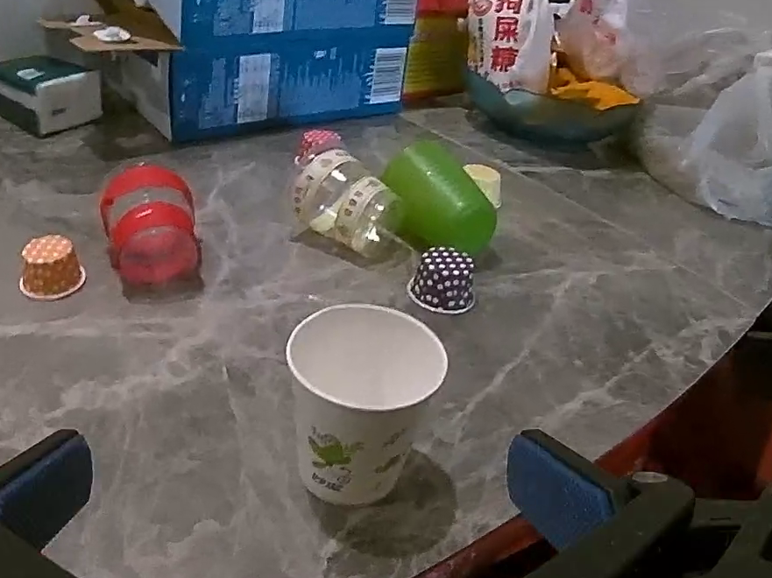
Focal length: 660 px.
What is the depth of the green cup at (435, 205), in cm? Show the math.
Real span ≈ 10.1 cm
Edge pixels: (396, 155), (473, 255)
Span in pixels = √((473 - 396)² + (255 - 155)²) = 126 px
Depth = focal length · real span / span in pixels = 660 · 10.1 / 126 = 52.9 cm
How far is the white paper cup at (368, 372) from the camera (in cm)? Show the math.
Real span ≈ 9.4 cm
Edge pixels: (361, 305), (382, 496)
Span in pixels = √((382 - 361)² + (496 - 305)²) = 192 px
Depth = focal length · real span / span in pixels = 660 · 9.4 / 192 = 32.3 cm
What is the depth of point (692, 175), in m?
0.639
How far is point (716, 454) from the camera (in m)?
0.675
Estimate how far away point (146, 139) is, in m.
0.692
